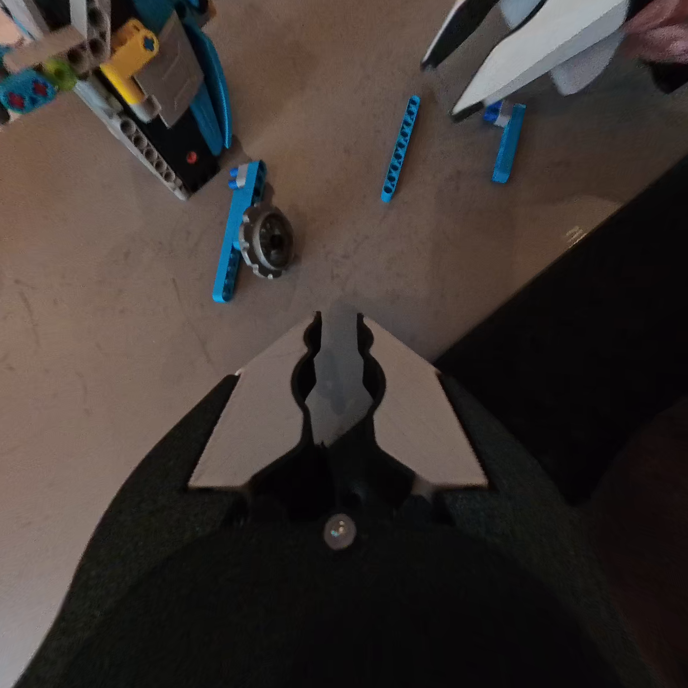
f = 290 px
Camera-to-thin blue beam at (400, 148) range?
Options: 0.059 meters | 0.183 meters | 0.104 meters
0.183 meters
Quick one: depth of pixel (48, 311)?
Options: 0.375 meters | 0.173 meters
0.173 meters
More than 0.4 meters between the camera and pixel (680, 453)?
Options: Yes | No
No
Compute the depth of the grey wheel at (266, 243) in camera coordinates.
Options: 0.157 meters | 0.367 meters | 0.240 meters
0.157 meters
